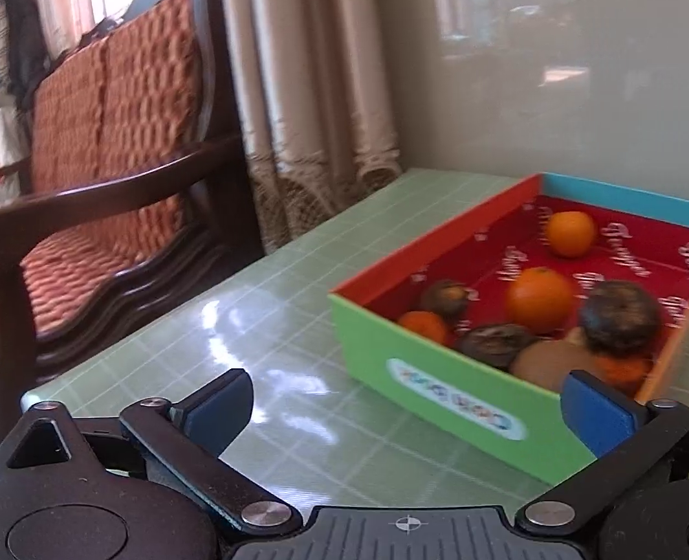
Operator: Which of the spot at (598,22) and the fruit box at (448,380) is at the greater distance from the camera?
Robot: spot at (598,22)
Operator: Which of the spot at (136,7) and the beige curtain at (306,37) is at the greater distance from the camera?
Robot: spot at (136,7)
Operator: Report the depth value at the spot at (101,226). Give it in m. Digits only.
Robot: 1.148
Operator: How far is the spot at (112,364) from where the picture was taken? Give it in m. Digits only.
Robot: 0.339
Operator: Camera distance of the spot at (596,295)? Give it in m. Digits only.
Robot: 0.229
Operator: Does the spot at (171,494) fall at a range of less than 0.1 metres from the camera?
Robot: Yep.
